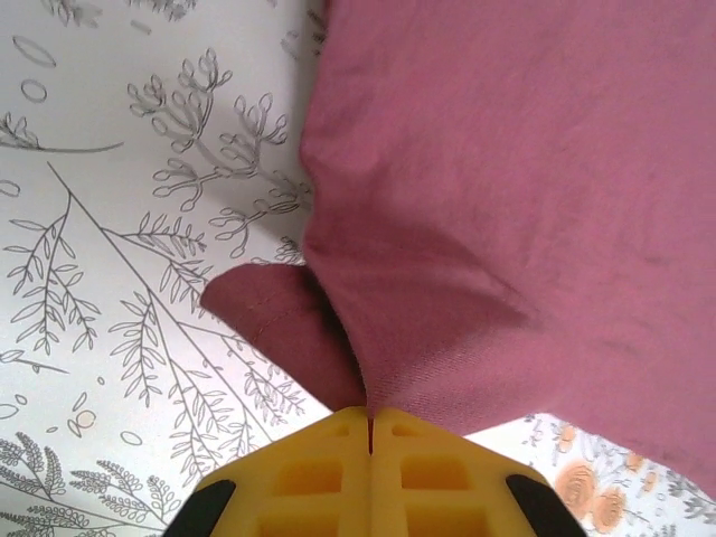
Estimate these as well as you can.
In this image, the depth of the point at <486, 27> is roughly 7.0 inches.
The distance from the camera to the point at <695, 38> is 9.0 inches.
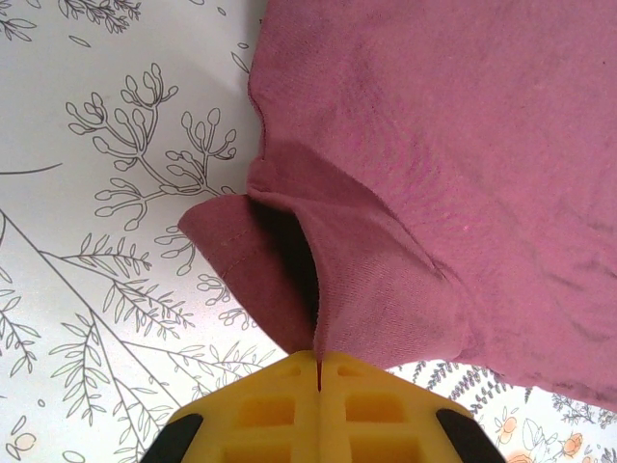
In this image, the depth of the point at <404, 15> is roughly 6.1 inches.
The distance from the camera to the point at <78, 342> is 5.0 inches.
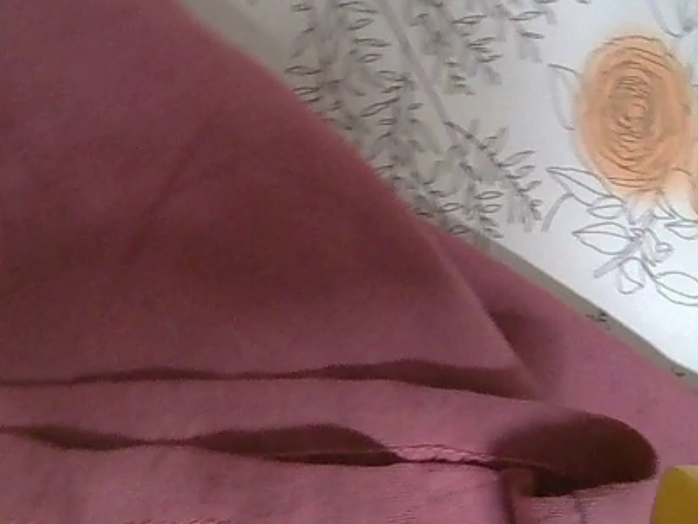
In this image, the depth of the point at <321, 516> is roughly 4.6 inches.
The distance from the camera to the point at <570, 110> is 6.4 inches.
